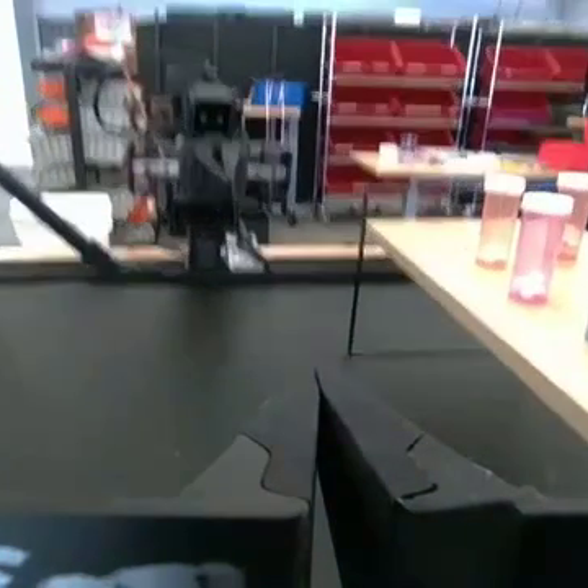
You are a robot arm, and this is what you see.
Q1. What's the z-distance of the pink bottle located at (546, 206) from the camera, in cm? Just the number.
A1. 30

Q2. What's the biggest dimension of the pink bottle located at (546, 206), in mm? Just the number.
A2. 64

